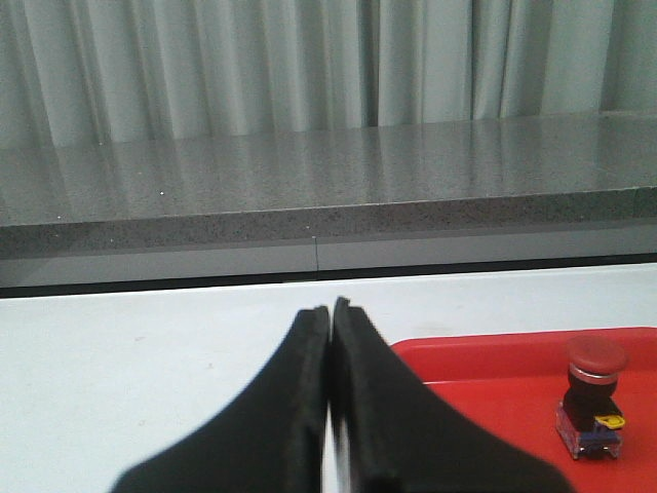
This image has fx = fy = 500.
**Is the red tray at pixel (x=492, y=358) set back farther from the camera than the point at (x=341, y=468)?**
yes

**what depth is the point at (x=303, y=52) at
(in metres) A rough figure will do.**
1.07 m

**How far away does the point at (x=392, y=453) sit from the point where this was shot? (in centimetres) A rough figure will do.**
6 cm

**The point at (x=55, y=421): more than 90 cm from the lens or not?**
no

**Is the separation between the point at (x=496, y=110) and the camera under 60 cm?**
no

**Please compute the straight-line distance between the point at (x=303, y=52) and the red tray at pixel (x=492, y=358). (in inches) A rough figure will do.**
32 in

